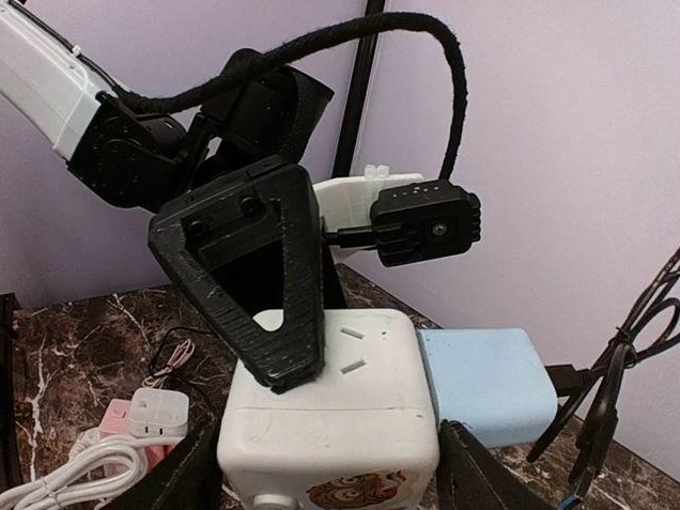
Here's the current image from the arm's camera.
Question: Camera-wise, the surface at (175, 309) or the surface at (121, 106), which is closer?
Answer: the surface at (121, 106)

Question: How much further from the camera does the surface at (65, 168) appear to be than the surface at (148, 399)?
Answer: about 6.9 in

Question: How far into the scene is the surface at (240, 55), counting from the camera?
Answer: about 7.8 in

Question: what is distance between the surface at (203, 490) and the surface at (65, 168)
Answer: about 23.5 in

